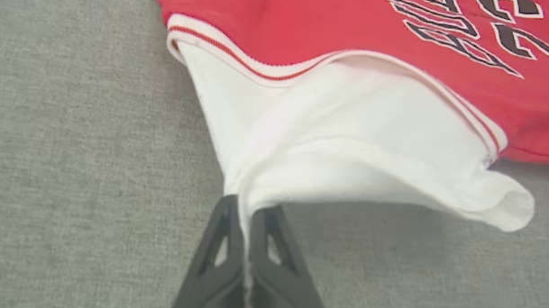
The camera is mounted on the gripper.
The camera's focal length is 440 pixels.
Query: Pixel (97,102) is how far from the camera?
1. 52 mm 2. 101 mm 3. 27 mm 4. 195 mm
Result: 4
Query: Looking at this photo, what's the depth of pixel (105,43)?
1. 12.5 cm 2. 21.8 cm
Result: 2
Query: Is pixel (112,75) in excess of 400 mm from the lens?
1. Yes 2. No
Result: 2
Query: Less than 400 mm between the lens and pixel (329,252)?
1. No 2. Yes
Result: 2
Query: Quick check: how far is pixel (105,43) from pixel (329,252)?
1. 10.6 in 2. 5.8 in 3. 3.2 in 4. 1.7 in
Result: 2
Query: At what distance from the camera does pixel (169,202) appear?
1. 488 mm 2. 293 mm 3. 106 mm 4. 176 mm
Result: 4
